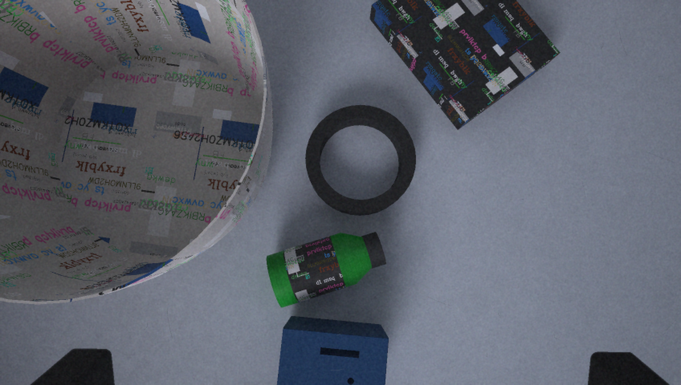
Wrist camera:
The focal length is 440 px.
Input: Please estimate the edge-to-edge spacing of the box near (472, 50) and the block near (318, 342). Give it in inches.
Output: 7.9
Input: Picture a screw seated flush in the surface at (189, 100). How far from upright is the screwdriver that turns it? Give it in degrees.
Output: 0
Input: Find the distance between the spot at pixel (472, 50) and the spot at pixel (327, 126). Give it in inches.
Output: 6.0
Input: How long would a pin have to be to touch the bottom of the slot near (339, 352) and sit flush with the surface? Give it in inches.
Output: 0.3
